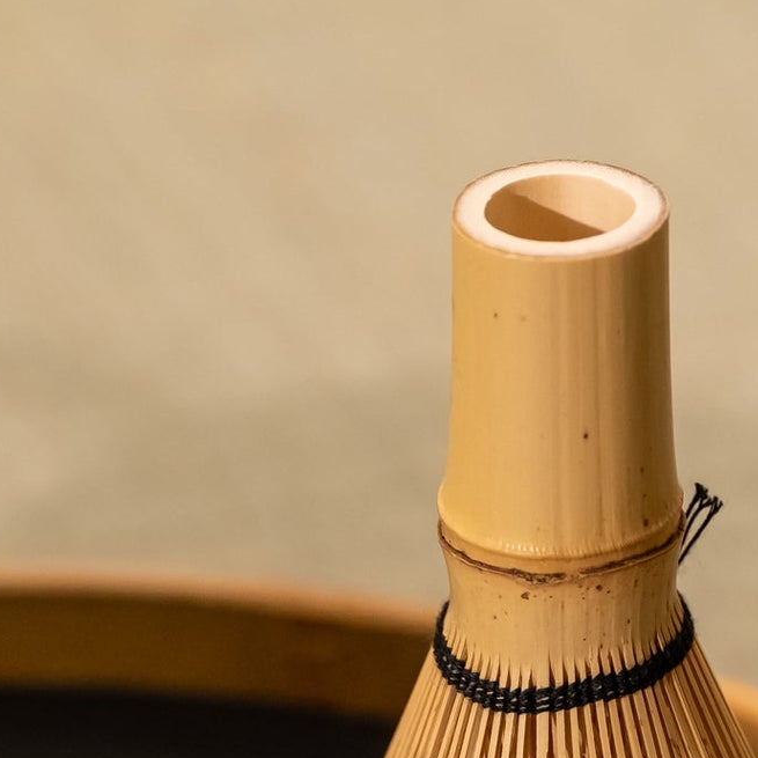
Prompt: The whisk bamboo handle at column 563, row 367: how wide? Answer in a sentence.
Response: The whisk bamboo handle at column 563, row 367 measures 20 mm across.

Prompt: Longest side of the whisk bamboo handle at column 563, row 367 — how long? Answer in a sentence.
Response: At full length, the whisk bamboo handle at column 563, row 367 measures close to 38 mm.

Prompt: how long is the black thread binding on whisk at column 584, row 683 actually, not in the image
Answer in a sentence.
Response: The estimate for the length of the black thread binding on whisk at column 584, row 683 is 31 mm.

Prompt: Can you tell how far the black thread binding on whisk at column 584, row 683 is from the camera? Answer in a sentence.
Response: The depth of the black thread binding on whisk at column 584, row 683 is 494 mm.

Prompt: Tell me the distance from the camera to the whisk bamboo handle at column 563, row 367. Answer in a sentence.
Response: From the viewpoint of this photo, the whisk bamboo handle at column 563, row 367 is 472 mm away.

